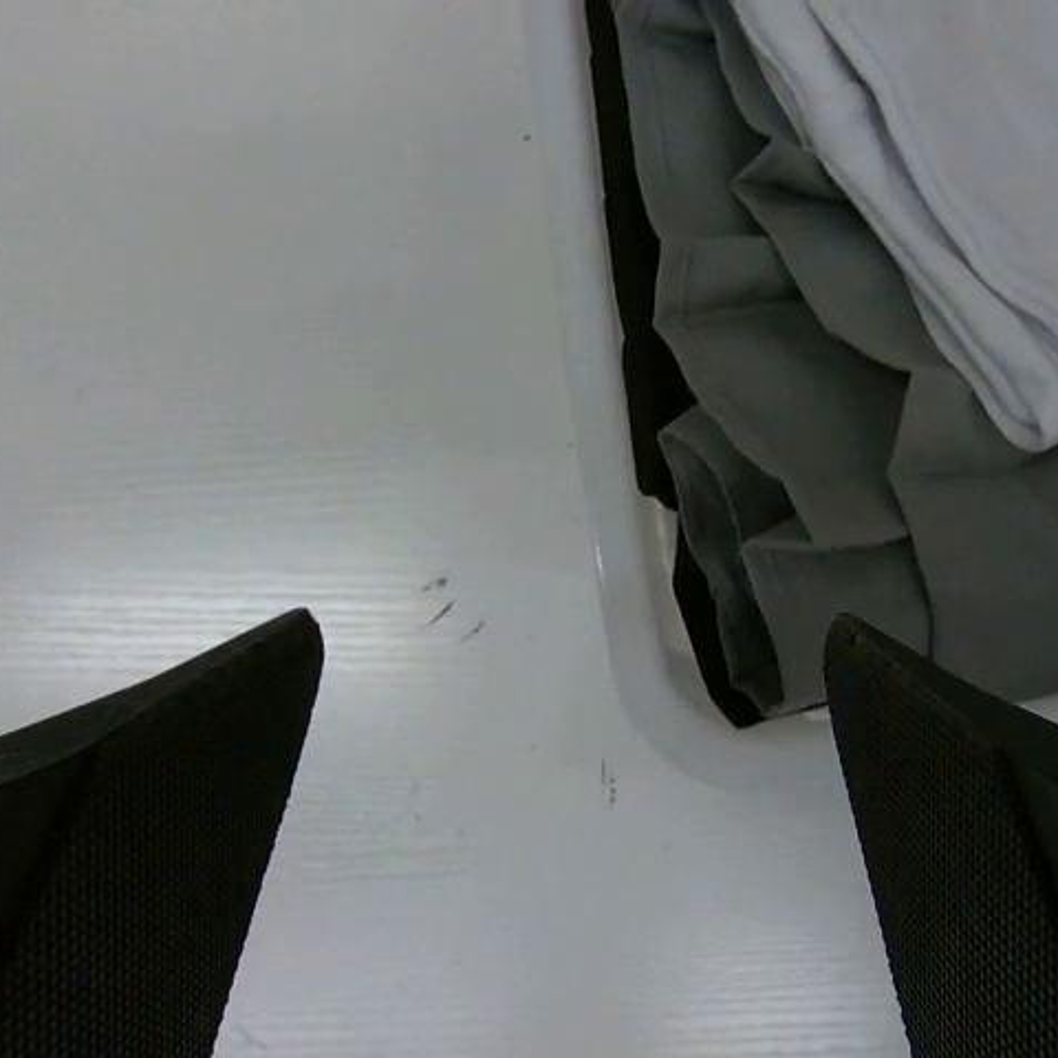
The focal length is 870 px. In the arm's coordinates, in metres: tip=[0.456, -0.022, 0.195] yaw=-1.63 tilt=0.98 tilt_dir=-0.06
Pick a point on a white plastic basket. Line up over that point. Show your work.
White plastic basket: pixel (600, 463)
Spot straight below the gripper: (591, 627)
Error right in the image ≈ 0.004 m
Error up in the image ≈ 0.043 m
Image right, in the arm's axes = (cos(yaw), sin(yaw)) = (cos(-1.63), sin(-1.63)) = (-0.059, -0.998)
Image up, in the arm's axes = (-sin(yaw), cos(yaw)) = (0.998, -0.059)
Move = error right · image right + error up · image up = 0.004 · (-0.059, -0.998) + 0.043 · (0.998, -0.059) = (0.043, -0.007) m
Target = tip + move = (0.456, -0.022) + (0.043, -0.007) = (0.499, -0.029) m
Length of the move = √(0.043² + (-0.007)²) = 0.044 m
Lined up to begin with (within 0.02 m)? 0.044 ≥ 0.02, so no
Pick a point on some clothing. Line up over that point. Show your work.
Clothing: pixel (915, 441)
Spot straight below the gripper: (591, 627)
Error right in the image ≈ 0.080 m
Error up in the image ≈ 0.046 m
Image right, in the arm's axes = (cos(yaw), sin(yaw)) = (cos(-1.63), sin(-1.63)) = (-0.059, -0.998)
Image up, in the arm's axes = (-sin(yaw), cos(yaw)) = (0.998, -0.059)
Move = error right · image right + error up · image up = 0.080 · (-0.059, -0.998) + 0.046 · (0.998, -0.059) = (0.041, -0.083) m
Target = tip + move = (0.456, -0.022) + (0.041, -0.083) = (0.497, -0.105) m
Length of the move = √(0.041² + (-0.083)²) = 0.093 m
Lined up to begin with (within 0.02 m)? 0.093 ≥ 0.02, so no
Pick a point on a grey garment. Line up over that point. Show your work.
Grey garment: pixel (849, 554)
Spot straight below the gripper: (591, 627)
Error right in the image ≈ 0.063 m
Error up in the image ≈ 0.019 m
Image right, in the arm's axes = (cos(yaw), sin(yaw)) = (cos(-1.63), sin(-1.63)) = (-0.059, -0.998)
Image up, in the arm's axes = (-sin(yaw), cos(yaw)) = (0.998, -0.059)
Move = error right · image right + error up · image up = 0.063 · (-0.059, -0.998) + 0.019 · (0.998, -0.059) = (0.015, -0.064) m
Target = tip + move = (0.456, -0.022) + (0.015, -0.064) = (0.471, -0.086) m
Length of the move = √(0.015² + (-0.064)²) = 0.066 m
Lined up to begin with (within 0.02 m)? 0.066 ≥ 0.02, so no
